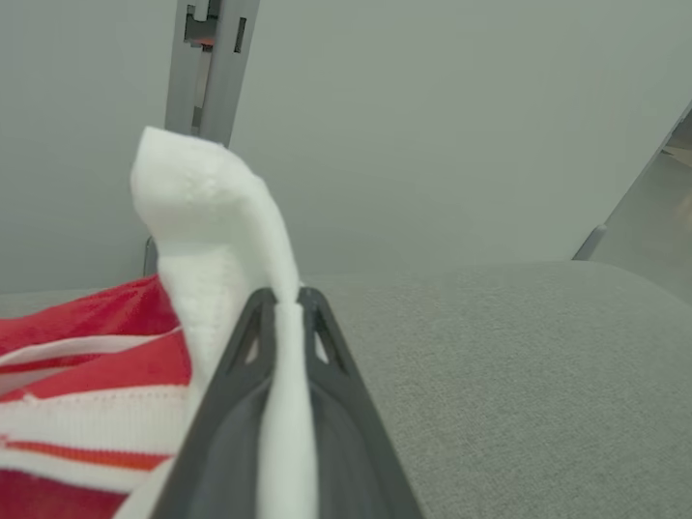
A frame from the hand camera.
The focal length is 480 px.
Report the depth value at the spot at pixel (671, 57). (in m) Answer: 0.909
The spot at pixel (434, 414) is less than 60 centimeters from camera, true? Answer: Yes
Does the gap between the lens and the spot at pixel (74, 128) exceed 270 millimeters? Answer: Yes
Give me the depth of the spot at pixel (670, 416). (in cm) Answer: 37.5
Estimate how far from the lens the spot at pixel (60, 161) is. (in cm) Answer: 46.3
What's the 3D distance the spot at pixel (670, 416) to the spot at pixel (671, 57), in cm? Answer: 77.9
